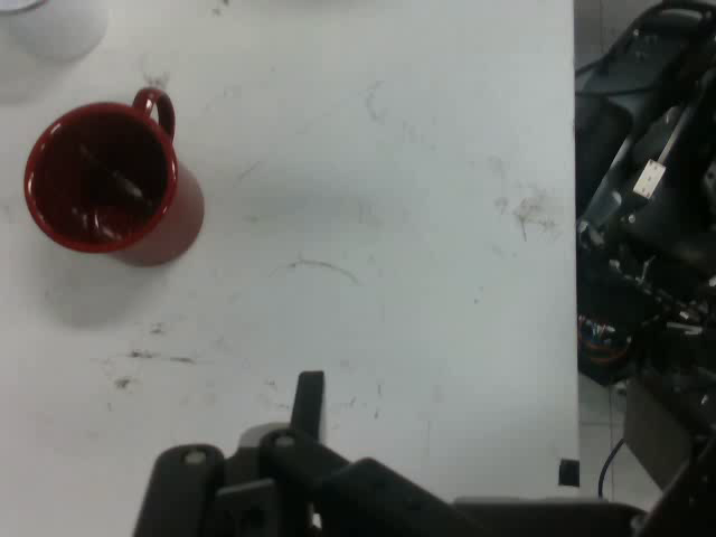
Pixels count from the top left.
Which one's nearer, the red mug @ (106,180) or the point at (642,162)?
The red mug @ (106,180).

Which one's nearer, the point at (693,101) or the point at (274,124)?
The point at (274,124).

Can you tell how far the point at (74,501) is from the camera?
499 mm.

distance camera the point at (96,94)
551 mm.

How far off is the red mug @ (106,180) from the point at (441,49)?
281 mm.

